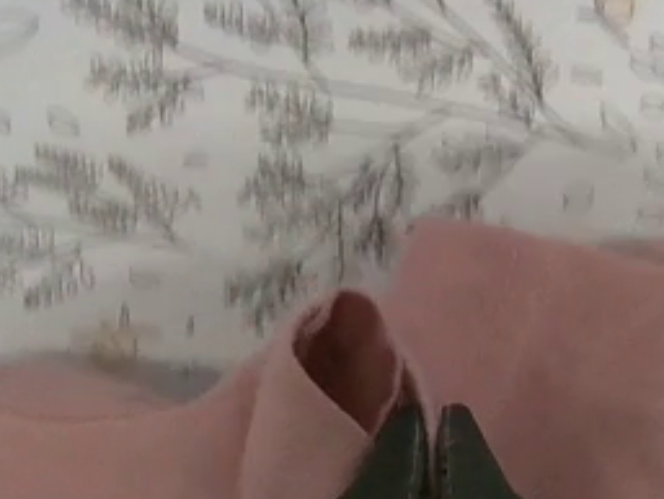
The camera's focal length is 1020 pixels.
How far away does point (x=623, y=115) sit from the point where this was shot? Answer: From the lens, point (x=623, y=115) is about 21.3cm away.
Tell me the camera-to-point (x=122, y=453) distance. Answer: Point (x=122, y=453) appears at a camera distance of 20.4cm.
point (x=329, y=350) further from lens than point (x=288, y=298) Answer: no
